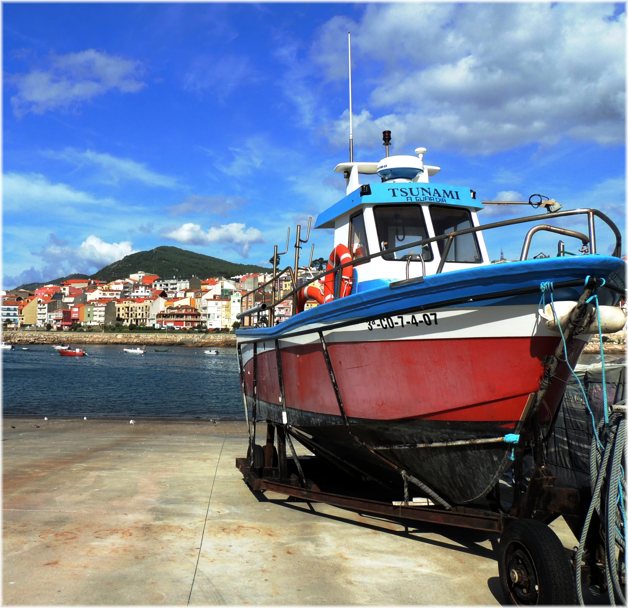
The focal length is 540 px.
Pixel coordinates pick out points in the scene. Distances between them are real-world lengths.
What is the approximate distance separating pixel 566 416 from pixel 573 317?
3856 mm

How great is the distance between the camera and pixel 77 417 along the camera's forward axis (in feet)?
62.9

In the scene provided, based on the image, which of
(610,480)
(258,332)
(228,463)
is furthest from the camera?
(228,463)

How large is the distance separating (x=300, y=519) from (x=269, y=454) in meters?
1.37

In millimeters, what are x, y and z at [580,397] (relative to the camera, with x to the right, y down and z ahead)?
(3515, 1228, 7078)

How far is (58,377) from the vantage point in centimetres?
4119

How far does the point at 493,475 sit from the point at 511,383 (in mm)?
796

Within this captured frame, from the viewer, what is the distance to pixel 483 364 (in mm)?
4188

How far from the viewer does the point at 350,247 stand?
6.42 meters

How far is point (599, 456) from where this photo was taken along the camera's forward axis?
3.63 m

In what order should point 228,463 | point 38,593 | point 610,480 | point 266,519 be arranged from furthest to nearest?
point 228,463
point 266,519
point 38,593
point 610,480

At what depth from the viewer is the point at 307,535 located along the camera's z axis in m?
5.49

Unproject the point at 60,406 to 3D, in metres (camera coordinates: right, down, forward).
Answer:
(-11.92, 4.79, 25.19)

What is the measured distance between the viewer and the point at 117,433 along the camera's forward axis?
13.5 m

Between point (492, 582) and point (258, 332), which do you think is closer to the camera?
point (492, 582)

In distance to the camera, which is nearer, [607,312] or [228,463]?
[607,312]

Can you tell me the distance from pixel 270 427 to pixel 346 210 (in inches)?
127

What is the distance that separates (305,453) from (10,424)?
9.59 metres

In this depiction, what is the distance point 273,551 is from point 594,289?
3.60m

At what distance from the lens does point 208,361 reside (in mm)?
64875

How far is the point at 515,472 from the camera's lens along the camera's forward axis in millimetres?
4289

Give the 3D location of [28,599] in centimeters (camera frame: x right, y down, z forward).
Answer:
(-210, 217, 394)
